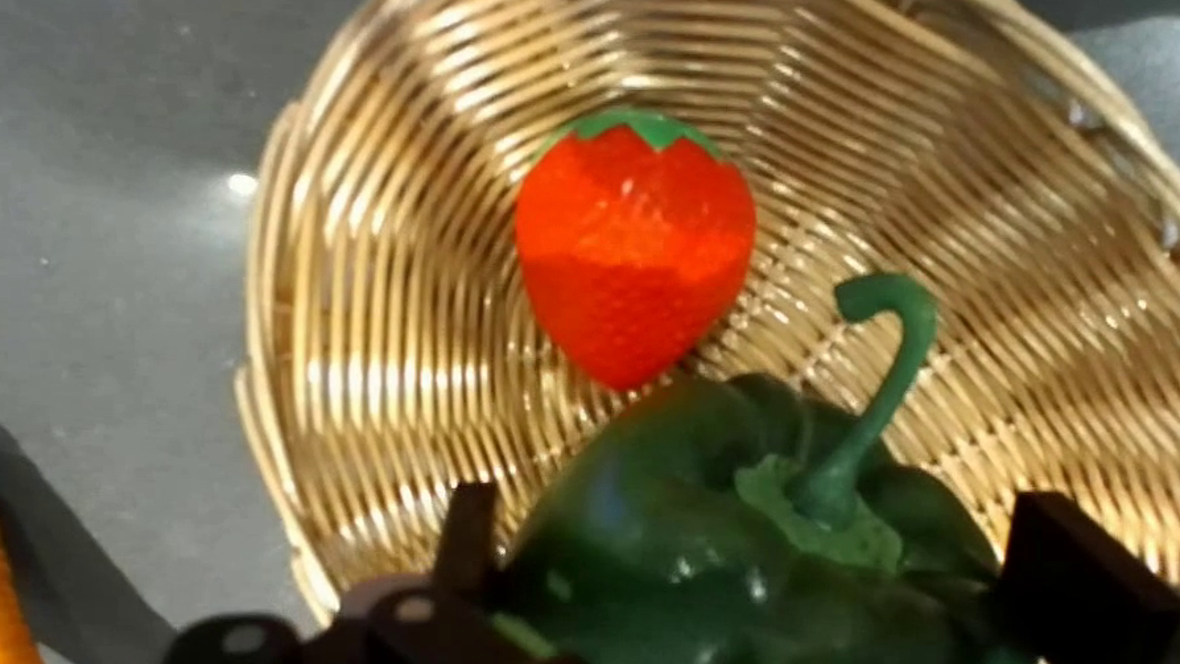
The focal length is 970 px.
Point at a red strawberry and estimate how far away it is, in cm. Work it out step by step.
Location: (635, 244)
Edge pixels: (541, 327), (713, 156)
Size in the image = sqrt((713 - 541)^2 + (327 - 156)^2) = 243 px
Actual size ≈ 4.4 cm
Depth = focal length * actual size / size in the image = 970 * 4.4 / 243 = 17.6 cm
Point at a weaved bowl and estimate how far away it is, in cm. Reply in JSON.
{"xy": [367, 293], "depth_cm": 18.7}
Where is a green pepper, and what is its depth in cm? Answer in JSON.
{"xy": [737, 594], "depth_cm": 13.5}
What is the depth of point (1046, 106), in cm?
14.6
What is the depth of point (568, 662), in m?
0.099
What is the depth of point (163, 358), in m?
0.233
